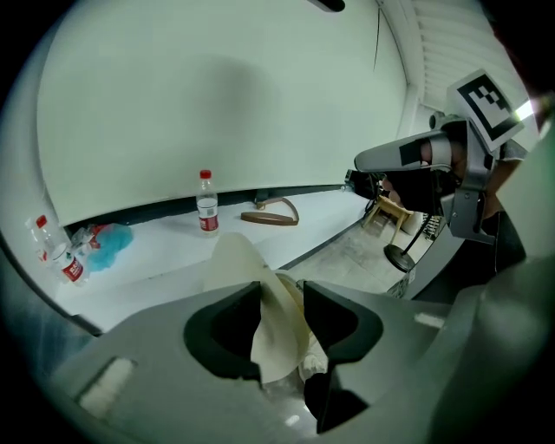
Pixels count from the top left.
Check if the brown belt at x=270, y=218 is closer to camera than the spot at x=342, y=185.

Yes.

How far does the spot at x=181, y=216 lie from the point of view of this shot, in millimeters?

Approximately 485 millimeters.

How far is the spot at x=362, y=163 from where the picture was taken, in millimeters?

Approximately 138 millimeters.

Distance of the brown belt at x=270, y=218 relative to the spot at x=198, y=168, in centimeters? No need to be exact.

Approximately 34 centimeters.

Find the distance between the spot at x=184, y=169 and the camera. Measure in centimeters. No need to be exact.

Approximately 36 centimeters.

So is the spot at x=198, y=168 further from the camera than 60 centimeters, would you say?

No.

